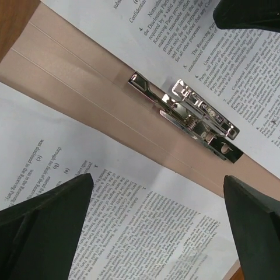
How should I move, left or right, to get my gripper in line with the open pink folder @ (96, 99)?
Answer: left
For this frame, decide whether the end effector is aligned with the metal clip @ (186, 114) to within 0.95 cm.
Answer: no
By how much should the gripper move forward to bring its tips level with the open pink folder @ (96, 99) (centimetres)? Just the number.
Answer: 5.7
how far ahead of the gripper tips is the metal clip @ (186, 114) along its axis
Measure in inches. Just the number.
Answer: 2.5
